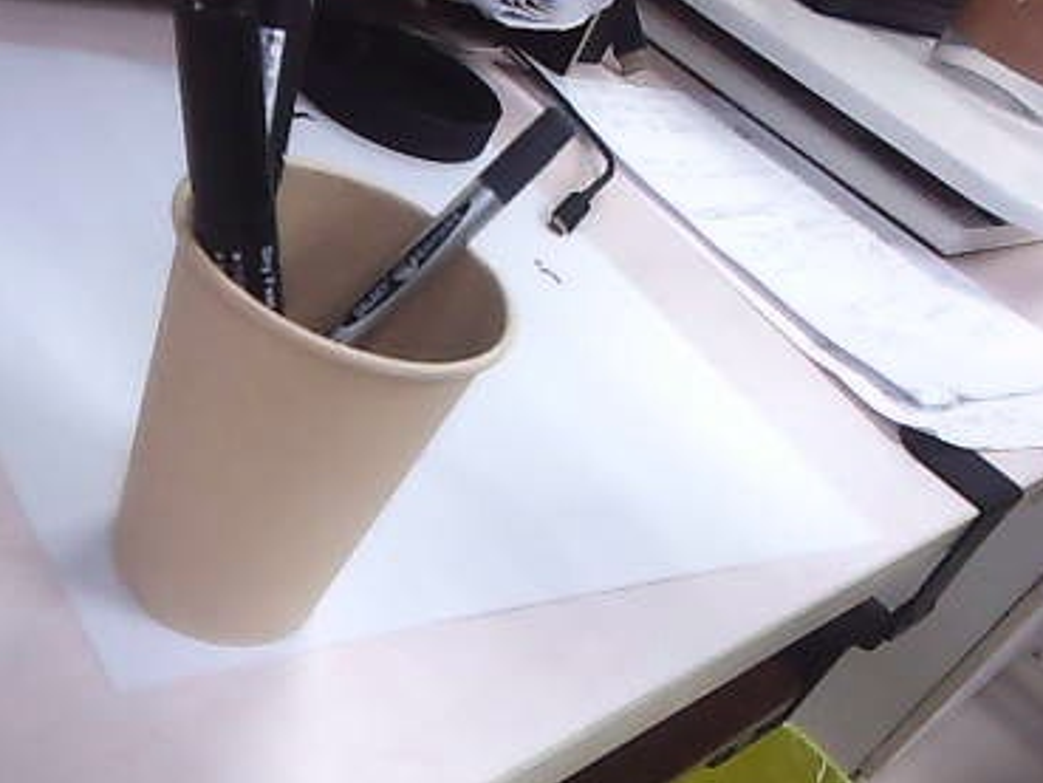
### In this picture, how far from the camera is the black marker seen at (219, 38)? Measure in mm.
Around 224 millimetres

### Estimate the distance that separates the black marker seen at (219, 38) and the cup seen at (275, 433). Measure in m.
Around 0.07 metres

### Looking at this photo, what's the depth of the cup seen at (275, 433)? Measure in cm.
Around 25 centimetres

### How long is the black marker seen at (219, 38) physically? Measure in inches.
Around 2 inches

